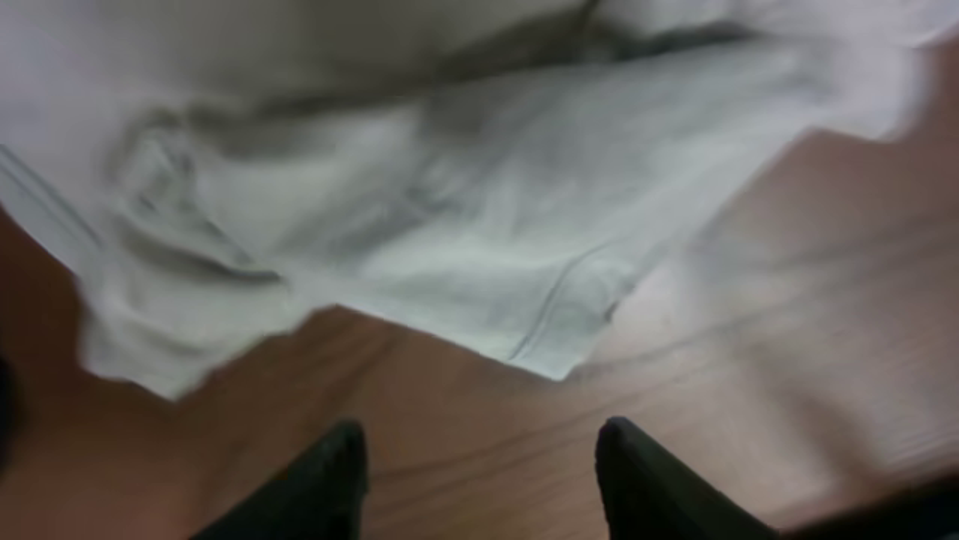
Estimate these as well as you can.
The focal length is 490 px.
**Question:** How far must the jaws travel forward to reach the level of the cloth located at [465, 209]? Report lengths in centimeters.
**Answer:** 8 cm.

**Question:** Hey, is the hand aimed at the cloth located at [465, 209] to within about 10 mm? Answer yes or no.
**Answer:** No.

